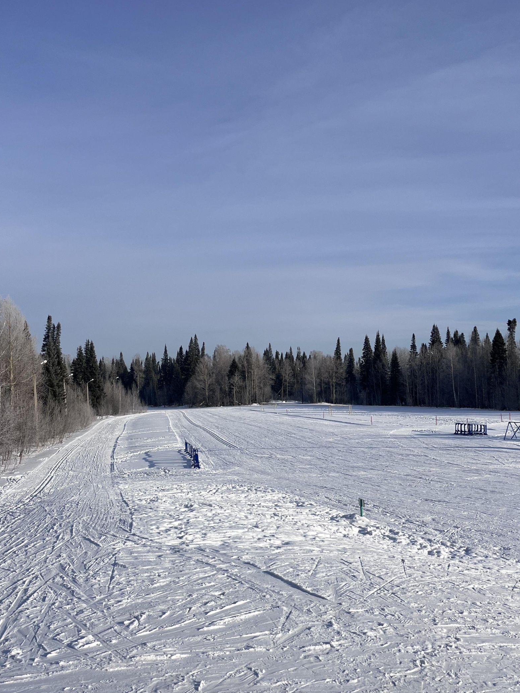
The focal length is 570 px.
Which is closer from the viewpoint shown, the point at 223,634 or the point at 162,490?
the point at 223,634

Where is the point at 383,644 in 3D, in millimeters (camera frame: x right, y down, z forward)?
(1350, 3270, 6129)

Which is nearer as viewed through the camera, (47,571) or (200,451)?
(47,571)

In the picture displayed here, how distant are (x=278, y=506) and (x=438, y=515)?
3.98 m

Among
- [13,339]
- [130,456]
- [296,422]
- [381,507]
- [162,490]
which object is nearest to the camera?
[381,507]

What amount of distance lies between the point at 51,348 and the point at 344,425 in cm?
3578

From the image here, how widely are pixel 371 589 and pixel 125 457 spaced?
22.7 meters

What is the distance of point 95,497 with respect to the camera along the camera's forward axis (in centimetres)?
1709

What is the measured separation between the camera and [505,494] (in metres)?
16.0

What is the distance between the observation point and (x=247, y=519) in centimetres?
1318

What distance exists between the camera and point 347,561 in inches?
378

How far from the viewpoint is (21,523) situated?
45.1 ft

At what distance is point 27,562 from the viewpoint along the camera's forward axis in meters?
10.1

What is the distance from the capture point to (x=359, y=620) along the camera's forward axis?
6.85m

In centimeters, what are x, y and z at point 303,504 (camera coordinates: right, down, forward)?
(115, 421, 1498)

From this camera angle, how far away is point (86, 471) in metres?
24.1

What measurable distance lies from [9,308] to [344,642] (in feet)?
149

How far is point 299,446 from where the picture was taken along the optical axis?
103 ft

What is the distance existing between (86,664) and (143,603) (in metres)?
1.82

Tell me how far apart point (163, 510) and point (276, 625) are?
26.9 feet

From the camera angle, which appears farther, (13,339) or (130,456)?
(13,339)

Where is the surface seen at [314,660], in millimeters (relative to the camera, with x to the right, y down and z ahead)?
(559, 3242, 5771)

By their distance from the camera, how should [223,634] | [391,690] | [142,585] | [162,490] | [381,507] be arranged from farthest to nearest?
[162,490] > [381,507] > [142,585] > [223,634] > [391,690]
